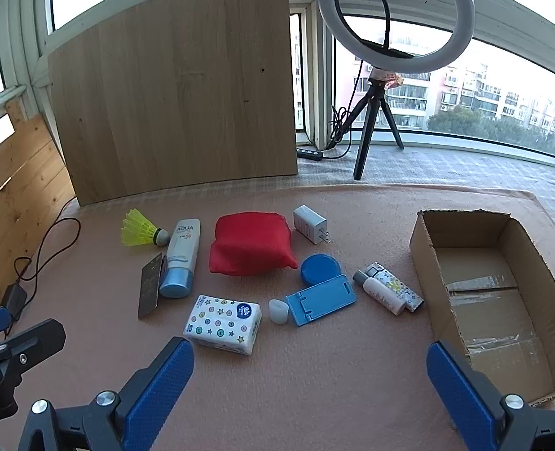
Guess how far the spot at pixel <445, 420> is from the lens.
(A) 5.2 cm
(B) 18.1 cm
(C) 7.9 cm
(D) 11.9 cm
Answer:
B
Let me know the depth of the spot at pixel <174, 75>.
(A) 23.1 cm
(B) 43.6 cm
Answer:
B
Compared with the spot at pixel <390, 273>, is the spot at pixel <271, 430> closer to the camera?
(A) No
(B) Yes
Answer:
B
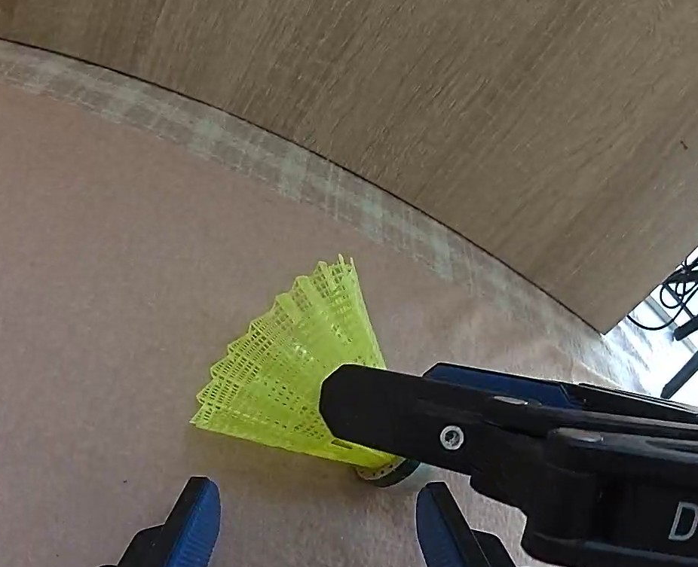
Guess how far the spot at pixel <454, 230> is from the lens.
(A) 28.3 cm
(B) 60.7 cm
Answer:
A
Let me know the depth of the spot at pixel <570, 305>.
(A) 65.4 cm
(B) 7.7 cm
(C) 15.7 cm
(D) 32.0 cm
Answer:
D
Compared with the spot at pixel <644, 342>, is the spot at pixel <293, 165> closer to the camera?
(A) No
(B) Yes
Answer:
B
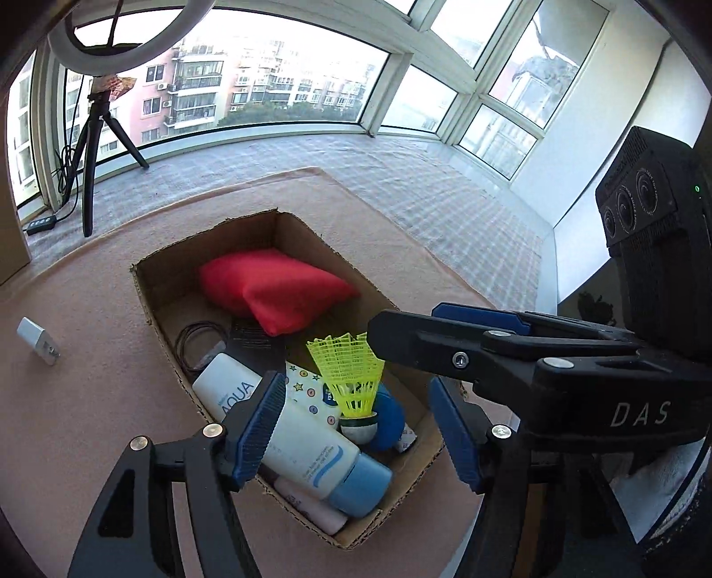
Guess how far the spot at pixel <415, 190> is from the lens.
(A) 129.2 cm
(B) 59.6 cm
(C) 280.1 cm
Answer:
B
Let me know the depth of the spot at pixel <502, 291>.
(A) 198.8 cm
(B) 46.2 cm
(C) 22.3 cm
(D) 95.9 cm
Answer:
B
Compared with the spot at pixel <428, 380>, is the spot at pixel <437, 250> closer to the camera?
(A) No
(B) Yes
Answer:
A
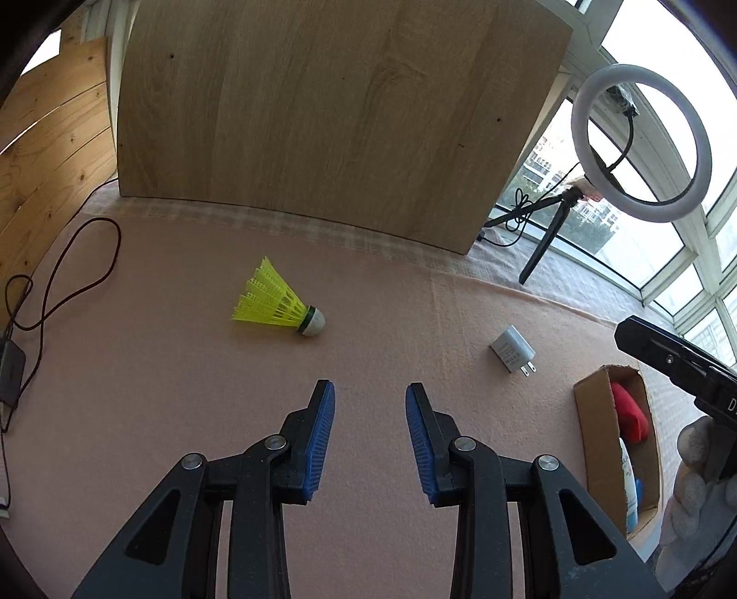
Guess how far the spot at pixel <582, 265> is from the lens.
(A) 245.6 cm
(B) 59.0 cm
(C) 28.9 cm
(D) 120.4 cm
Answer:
B
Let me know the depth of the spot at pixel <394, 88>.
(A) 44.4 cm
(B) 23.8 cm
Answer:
B
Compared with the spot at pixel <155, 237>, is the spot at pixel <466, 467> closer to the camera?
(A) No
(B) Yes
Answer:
B
